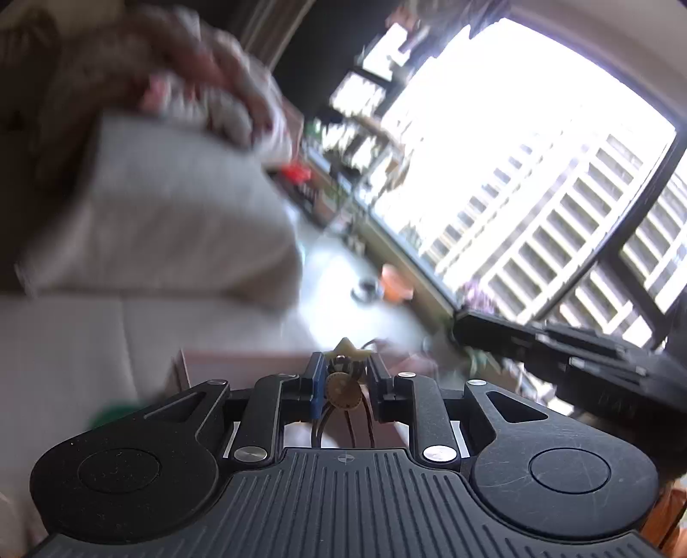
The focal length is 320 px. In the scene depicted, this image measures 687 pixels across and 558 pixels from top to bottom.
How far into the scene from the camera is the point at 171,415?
0.071m

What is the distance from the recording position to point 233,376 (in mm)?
270

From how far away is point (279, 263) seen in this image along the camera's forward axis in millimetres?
380

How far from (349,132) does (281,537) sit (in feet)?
9.049

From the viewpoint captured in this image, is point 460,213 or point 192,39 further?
point 460,213

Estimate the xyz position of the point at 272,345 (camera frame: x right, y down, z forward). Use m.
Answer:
(-0.088, 0.075, 0.377)

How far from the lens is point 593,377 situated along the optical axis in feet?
0.275

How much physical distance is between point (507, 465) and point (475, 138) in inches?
97.01

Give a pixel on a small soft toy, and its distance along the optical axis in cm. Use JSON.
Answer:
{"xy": [342, 386], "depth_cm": 12.4}

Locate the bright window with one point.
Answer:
(536, 150)

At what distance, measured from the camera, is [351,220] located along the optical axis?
237.2 cm

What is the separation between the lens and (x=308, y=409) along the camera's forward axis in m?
0.093

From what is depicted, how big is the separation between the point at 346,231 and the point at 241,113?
6.645 ft

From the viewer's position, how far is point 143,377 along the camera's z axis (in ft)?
0.786

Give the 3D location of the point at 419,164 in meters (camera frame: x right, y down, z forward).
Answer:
(0.572, -0.917, 2.314)

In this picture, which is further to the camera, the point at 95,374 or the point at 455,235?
the point at 455,235

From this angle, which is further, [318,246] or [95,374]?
[318,246]

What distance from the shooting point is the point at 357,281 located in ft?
6.488

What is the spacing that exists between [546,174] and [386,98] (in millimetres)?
1413
